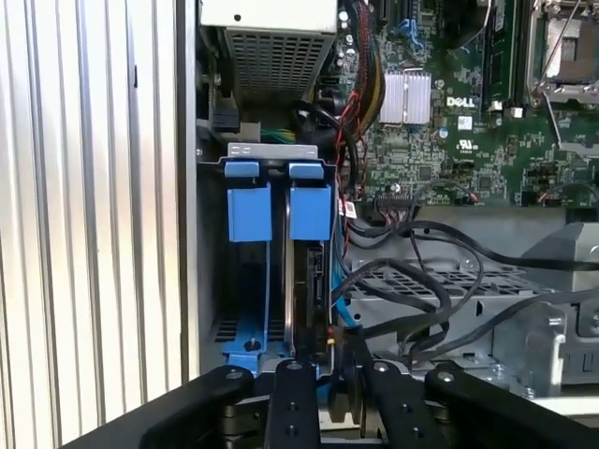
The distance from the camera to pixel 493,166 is 34.2 cm.
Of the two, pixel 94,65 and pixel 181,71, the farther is pixel 94,65.
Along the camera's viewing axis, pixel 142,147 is 32.0 cm out.
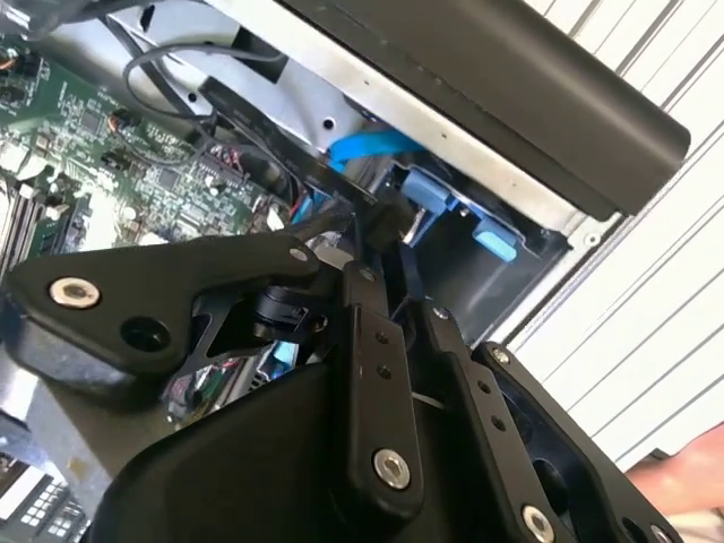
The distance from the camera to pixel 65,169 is 31.2 cm.
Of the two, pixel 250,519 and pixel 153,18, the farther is pixel 153,18.
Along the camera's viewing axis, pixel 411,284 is 14.0 cm out.
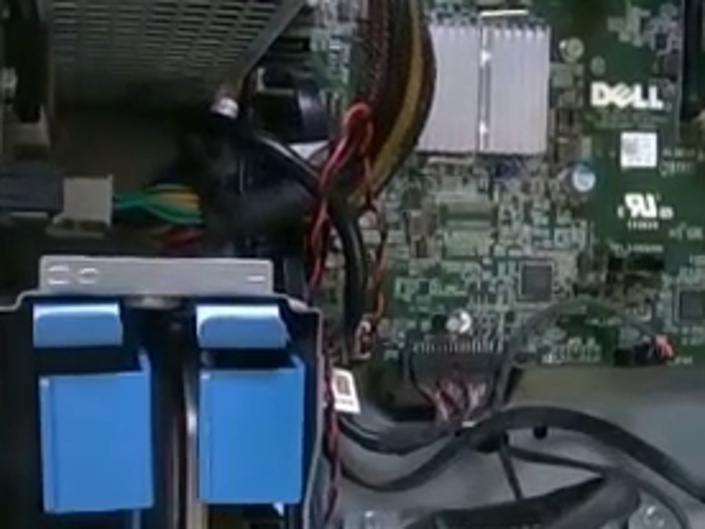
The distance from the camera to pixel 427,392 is 34.3 cm.
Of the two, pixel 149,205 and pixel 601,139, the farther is pixel 601,139.
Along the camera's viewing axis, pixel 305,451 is 19.8 cm out.
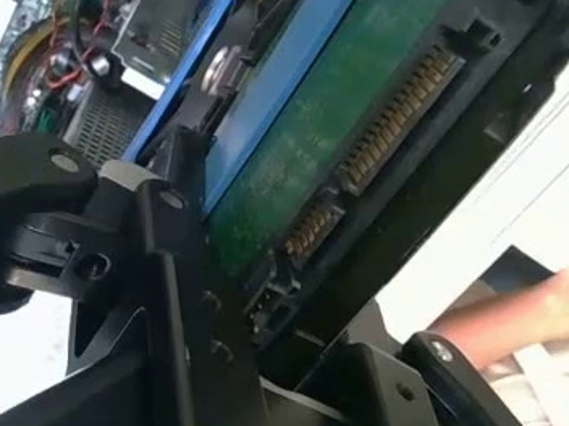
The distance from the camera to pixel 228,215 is 12.6 cm.
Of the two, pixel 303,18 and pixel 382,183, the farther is pixel 303,18.
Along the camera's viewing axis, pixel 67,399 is 7.3 cm out.
